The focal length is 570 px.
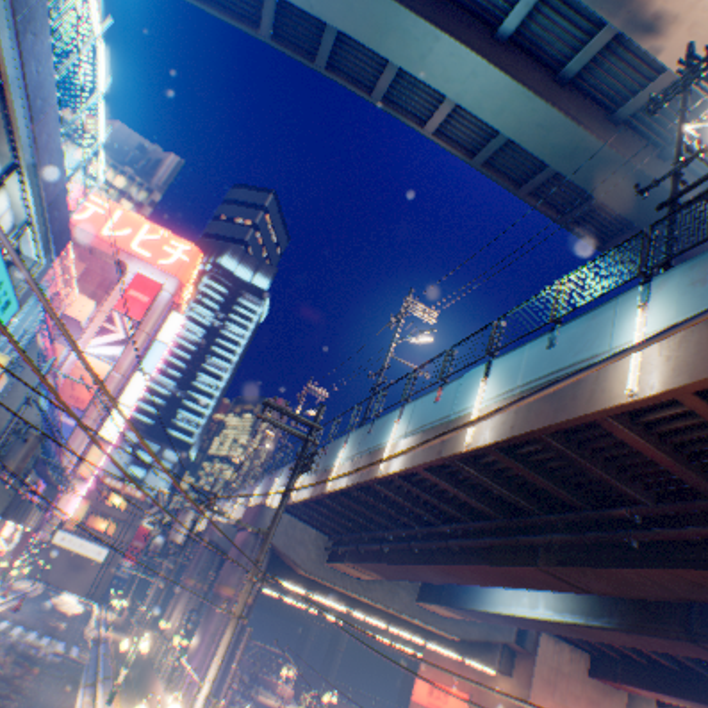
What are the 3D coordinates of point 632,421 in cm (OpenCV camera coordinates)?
(518, 125, 1064)

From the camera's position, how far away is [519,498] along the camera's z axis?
50.8ft

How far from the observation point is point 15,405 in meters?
27.6

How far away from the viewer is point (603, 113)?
70.8 feet

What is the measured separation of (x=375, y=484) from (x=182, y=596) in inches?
1052

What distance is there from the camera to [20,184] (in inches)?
573

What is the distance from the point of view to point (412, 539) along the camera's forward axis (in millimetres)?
22092

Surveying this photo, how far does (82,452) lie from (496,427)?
4426cm

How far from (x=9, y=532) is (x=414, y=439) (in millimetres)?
31392

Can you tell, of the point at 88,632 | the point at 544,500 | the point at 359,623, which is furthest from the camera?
the point at 359,623

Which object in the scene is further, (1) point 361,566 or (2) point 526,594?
(1) point 361,566

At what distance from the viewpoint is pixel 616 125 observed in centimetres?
2150

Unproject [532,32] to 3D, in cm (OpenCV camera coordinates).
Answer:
(638, -1147, 1997)

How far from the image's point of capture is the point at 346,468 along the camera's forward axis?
2197 cm

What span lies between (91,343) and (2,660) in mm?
31866

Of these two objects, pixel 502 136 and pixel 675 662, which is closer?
pixel 502 136

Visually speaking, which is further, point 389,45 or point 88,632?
point 88,632

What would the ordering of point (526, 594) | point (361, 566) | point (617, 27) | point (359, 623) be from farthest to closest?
1. point (359, 623)
2. point (361, 566)
3. point (526, 594)
4. point (617, 27)

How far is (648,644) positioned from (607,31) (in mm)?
20412

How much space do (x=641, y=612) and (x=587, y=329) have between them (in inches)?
455

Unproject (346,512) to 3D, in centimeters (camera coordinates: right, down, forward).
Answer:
(-29, 672, 2452)

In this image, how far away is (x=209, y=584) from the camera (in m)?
40.7

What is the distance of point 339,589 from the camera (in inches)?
1213
